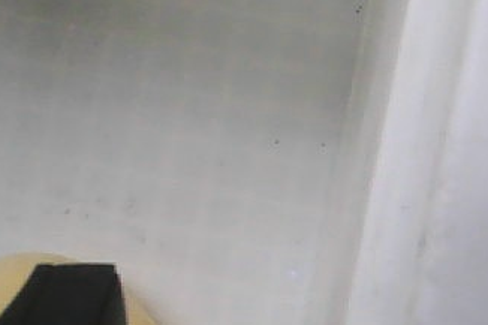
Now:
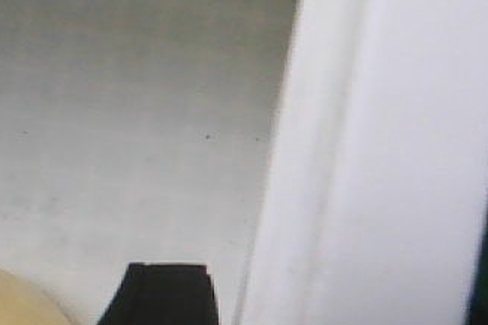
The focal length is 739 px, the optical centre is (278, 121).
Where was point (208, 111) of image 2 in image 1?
[280, 117]
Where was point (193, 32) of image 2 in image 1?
[265, 43]
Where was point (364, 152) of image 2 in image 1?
[479, 86]
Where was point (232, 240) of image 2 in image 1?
[303, 238]
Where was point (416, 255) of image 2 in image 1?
out of view
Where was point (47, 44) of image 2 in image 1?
[130, 55]
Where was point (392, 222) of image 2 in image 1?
out of view
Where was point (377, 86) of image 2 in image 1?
out of view
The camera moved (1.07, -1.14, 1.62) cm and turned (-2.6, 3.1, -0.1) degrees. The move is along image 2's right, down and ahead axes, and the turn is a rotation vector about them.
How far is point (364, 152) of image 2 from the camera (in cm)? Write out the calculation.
Match in image 1: (479, 86)
Lens distortion: small
With the camera's turn undone = (479, 86) rotated by (2.6, -3.1, 0.1) degrees = (437, 53)
Shift in y = 53 - 152 = -99 px
Pixels from centre = 53 - 121 = -68 px
Depth = (focal length * move down - pixels from centre * move ahead) / shift = (739 * (-1.14) - (-68) * 1.62) / (-99) = (-842.46 - (-110.16)) / (-99) = -732.3 / (-99) = 7.4 cm
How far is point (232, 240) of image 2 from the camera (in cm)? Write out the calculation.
Match in image 1: (303, 238)
Lens distortion: small
With the camera's turn undone = (303, 238) rotated by (2.6, -3.1, 0.1) degrees = (263, 204)
Shift in y = 204 - 240 = -36 px
Pixels from centre = 204 - 121 = 83 px
Depth = (focal length * move down - pixels from centre * move ahead) / shift = (739 * (-1.14) - 83 * 1.62) / (-36) = (-842.46 - 134.46) / (-36) = -976.92 / (-36) = 27.1 cm
